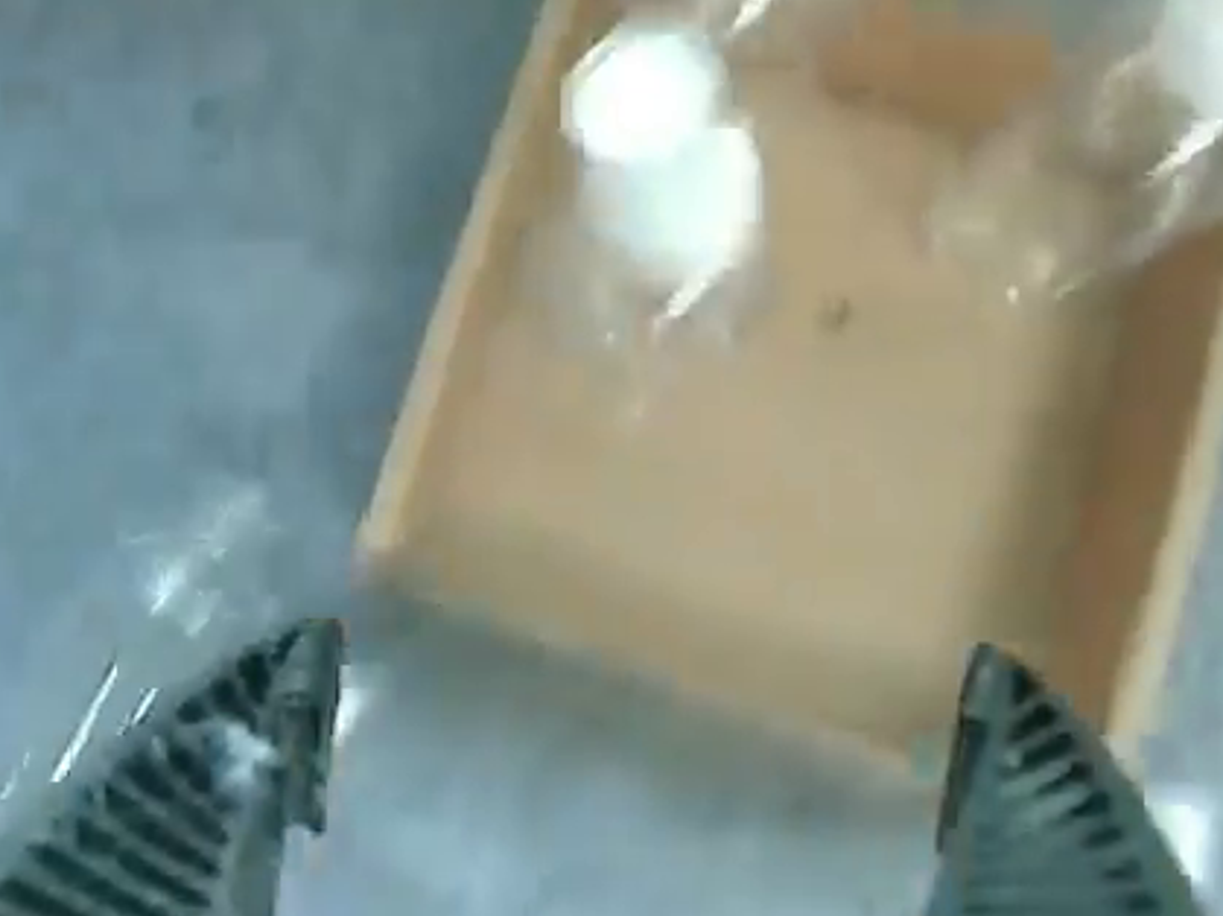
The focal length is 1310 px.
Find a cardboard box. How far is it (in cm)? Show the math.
Location: (920, 474)
Opposite edges: (729, 703), (962, 15)
Apparent size = sqrt((962 - 729)**2 + (703 - 15)**2) = 726 px
Physical size ~ 15.6 cm
Distance = focal length * physical size / apparent size = 1310 * 15.6 / 726 = 28.1 cm
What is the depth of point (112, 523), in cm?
30.4
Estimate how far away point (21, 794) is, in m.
0.30
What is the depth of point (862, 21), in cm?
28.9
